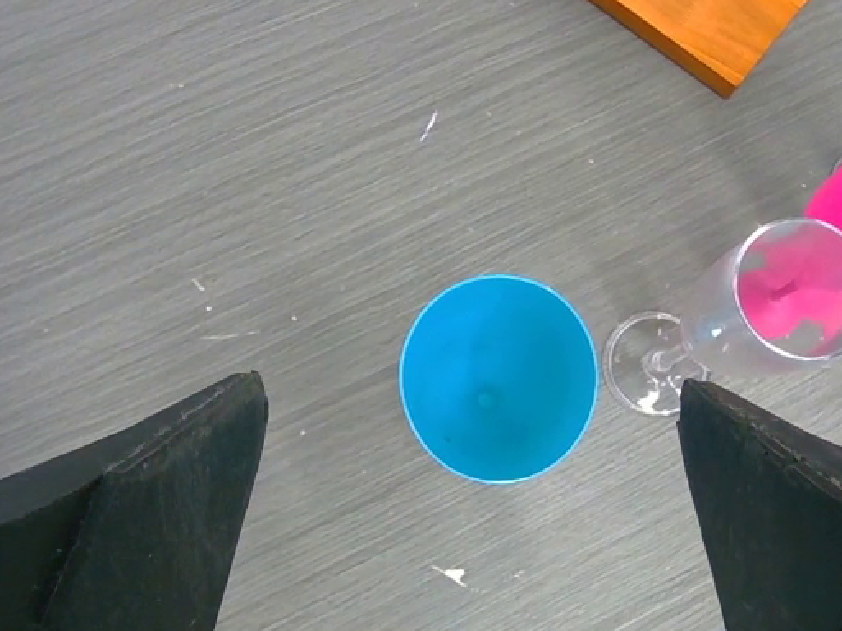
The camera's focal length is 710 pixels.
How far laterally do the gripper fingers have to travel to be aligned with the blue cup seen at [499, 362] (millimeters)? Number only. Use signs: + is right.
+13
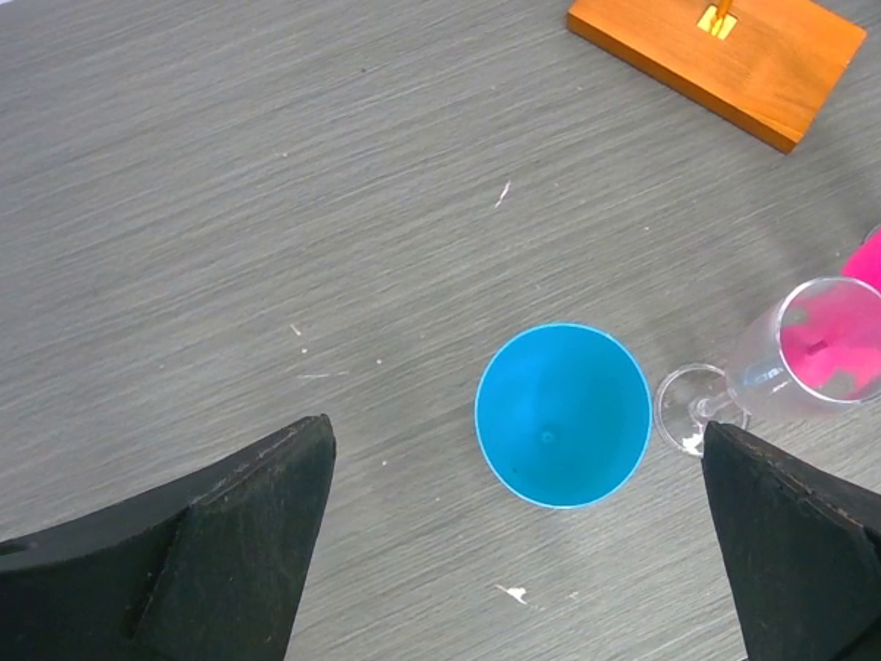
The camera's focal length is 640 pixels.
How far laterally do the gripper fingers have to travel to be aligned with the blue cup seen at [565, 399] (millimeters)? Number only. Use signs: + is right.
+27
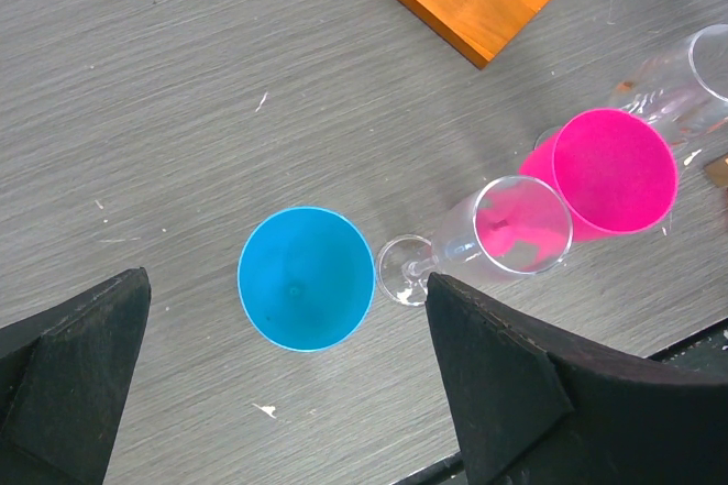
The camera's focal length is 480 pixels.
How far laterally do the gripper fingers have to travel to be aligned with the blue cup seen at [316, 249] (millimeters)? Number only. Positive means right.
+19
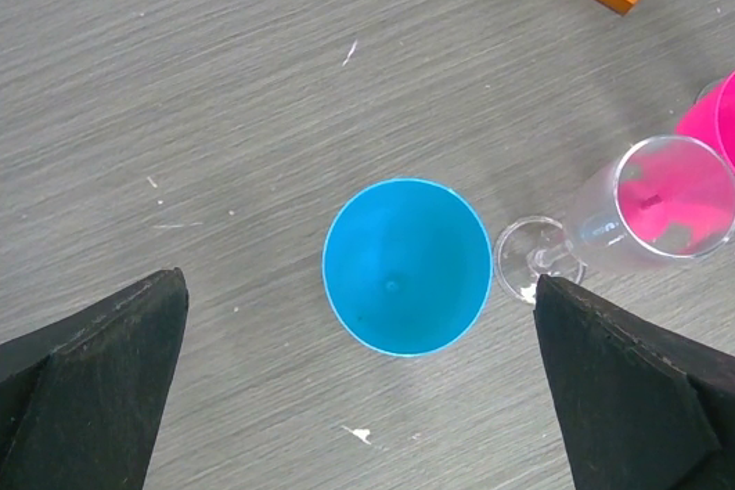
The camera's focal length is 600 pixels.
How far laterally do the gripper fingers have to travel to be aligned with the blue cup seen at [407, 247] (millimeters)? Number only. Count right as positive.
+28
